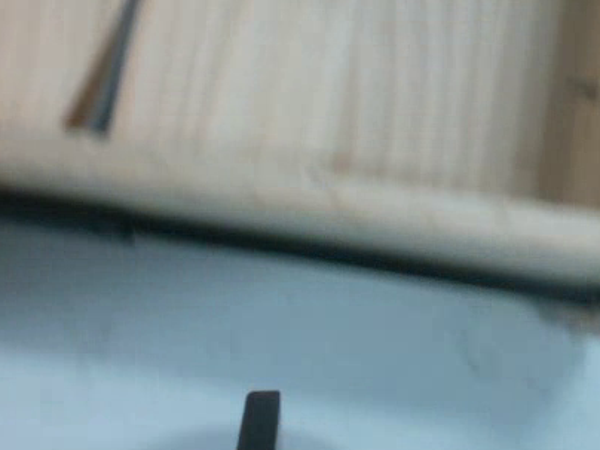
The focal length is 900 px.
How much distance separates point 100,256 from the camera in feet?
1.36

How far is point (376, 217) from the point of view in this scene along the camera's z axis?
0.32 m

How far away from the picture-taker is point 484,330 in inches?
15.70

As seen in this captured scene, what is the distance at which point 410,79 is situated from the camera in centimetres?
41.4

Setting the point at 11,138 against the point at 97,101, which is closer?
the point at 11,138

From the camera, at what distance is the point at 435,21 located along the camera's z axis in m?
0.42

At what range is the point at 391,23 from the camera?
42.2 cm

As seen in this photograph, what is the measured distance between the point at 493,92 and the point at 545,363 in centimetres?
12.5

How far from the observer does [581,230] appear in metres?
0.32

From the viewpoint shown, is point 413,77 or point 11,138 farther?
point 413,77

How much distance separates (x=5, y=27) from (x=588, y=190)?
0.898ft

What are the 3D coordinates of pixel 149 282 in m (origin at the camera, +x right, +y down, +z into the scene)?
(-0.069, 0.027, 0.411)

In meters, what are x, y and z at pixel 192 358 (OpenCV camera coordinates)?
(-0.048, 0.060, 0.401)

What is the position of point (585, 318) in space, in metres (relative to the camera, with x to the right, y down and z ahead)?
(0.120, 0.039, 0.374)

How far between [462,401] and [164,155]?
173 mm

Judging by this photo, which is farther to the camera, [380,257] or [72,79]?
[72,79]

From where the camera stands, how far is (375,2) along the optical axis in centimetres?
42.5

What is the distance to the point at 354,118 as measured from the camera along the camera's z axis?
0.41 metres

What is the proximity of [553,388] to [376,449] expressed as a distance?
0.270 feet

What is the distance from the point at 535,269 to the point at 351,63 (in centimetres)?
13.8

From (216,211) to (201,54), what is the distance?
0.12m
